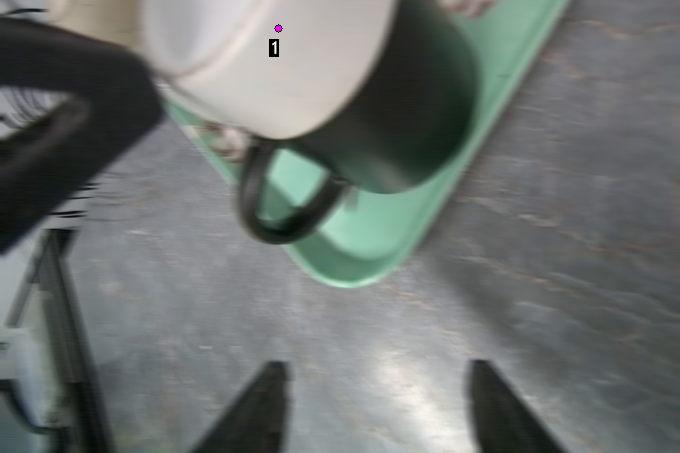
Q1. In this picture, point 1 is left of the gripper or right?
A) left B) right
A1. A)

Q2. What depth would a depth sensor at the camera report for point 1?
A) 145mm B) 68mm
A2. B)

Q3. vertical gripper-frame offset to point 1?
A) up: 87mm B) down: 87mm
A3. A)

